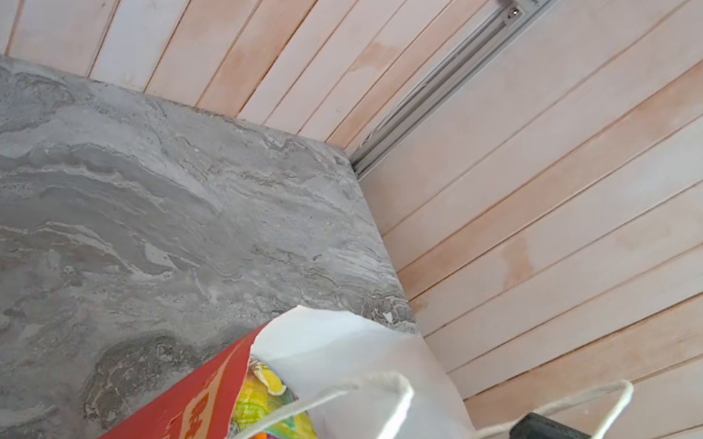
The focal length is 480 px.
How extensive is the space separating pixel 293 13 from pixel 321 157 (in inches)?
9.72

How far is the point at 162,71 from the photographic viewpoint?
61.1 centimetres

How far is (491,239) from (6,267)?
64.1 cm

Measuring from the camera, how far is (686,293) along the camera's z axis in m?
0.616

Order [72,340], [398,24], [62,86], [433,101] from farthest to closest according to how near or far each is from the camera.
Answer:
[433,101]
[398,24]
[62,86]
[72,340]

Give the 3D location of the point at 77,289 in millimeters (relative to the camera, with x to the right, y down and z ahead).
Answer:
(-245, 61, 430)

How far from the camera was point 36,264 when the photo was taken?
41.8cm

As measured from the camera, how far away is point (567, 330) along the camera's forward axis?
2.302 feet

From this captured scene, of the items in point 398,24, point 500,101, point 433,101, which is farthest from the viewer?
point 433,101

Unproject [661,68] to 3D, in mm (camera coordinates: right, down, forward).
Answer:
(408, -181, 654)

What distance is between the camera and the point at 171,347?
0.460 meters

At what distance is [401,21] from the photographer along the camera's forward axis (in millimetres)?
716

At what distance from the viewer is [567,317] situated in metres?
0.703

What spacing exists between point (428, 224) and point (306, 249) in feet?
0.894

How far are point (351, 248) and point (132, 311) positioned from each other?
365mm

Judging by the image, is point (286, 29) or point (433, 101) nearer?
point (286, 29)

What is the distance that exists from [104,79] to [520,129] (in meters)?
0.579

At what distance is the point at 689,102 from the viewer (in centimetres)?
63.2

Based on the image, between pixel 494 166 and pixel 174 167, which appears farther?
pixel 494 166

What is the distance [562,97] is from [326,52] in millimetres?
350

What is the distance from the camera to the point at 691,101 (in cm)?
63.0

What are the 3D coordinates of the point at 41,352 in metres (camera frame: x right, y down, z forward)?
(-0.250, 0.102, 0.382)
